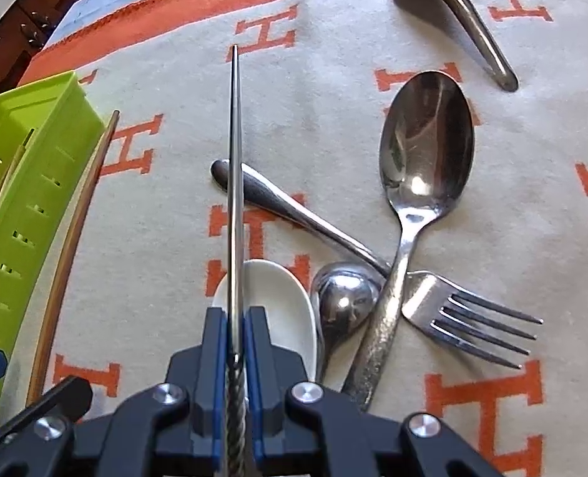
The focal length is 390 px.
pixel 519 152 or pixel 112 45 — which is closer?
pixel 519 152

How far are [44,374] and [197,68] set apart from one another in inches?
8.19

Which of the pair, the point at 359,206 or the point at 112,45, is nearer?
the point at 359,206

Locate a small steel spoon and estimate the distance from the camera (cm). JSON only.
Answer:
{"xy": [342, 294], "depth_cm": 14.3}

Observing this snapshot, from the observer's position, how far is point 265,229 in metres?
0.165

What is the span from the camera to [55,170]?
0.630 feet

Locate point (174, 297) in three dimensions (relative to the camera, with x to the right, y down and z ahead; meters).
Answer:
(-0.052, 0.026, 0.162)

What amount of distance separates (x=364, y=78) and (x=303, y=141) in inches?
1.97

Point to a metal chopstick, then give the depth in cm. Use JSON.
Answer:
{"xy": [234, 176], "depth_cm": 15.4}

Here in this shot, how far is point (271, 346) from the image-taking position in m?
0.100

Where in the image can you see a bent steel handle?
(457, 20)

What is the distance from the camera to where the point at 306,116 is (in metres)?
0.184

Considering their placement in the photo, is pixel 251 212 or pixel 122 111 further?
pixel 122 111

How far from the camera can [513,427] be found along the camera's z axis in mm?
107

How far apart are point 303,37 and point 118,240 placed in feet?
0.531

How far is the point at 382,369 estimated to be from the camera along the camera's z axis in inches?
5.03

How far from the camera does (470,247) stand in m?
0.138

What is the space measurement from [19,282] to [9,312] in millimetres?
19

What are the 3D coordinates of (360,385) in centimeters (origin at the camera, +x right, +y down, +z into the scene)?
(2.4, 5.1, 12.6)

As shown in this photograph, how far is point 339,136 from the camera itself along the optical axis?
6.86 inches
